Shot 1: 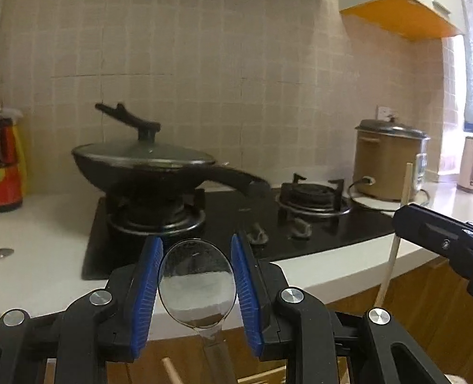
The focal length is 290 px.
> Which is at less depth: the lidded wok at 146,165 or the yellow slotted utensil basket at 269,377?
the yellow slotted utensil basket
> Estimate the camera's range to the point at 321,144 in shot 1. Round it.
109cm
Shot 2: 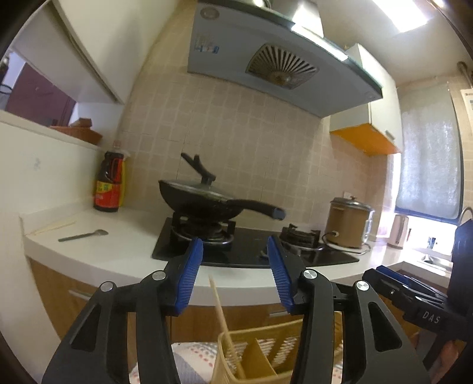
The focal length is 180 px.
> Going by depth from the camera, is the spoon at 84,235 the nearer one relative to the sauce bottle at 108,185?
yes
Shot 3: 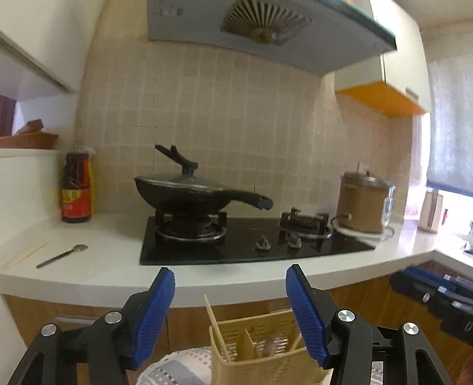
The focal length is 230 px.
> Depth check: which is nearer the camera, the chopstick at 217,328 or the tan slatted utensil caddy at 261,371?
the tan slatted utensil caddy
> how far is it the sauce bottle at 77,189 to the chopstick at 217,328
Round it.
68cm
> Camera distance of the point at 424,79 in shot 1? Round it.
115cm
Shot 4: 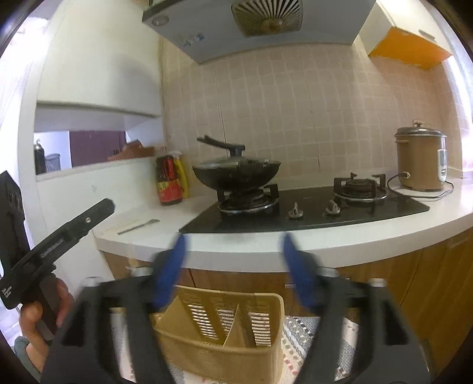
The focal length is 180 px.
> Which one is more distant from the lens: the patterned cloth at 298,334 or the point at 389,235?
the point at 389,235
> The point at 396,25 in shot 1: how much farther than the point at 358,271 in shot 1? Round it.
53cm
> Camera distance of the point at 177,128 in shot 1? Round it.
87cm
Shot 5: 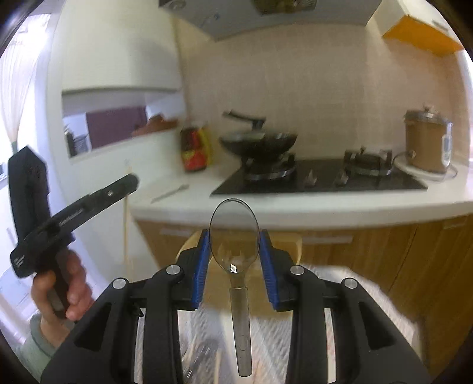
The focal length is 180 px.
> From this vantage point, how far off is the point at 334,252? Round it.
42cm
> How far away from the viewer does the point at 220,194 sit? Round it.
58cm
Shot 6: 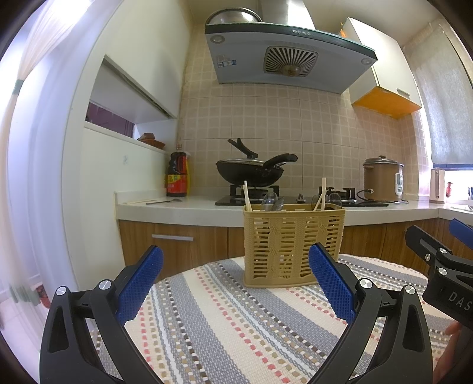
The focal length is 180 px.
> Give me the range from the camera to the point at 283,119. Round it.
106cm
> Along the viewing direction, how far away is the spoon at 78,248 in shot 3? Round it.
47cm
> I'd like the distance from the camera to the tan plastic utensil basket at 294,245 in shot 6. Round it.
29cm
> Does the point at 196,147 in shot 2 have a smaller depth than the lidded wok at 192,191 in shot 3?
no
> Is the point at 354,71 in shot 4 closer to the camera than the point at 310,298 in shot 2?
no
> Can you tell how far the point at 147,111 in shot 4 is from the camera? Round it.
82cm
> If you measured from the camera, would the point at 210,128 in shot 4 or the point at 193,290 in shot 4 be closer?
the point at 193,290 in shot 4
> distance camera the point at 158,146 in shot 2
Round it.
80cm
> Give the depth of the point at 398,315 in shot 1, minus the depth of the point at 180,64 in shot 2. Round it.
-14cm
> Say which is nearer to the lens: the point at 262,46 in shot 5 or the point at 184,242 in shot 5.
the point at 184,242 in shot 5
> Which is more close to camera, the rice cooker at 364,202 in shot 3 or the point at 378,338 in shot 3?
the point at 378,338 in shot 3
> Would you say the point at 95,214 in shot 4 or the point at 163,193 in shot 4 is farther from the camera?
the point at 163,193 in shot 4
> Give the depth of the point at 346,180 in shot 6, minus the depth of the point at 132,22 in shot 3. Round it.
30cm
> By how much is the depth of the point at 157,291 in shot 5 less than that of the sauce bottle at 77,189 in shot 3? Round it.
59cm
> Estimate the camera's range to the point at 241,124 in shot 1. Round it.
94cm
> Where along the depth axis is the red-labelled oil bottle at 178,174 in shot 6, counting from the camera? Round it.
92cm
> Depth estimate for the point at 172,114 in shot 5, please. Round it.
102cm
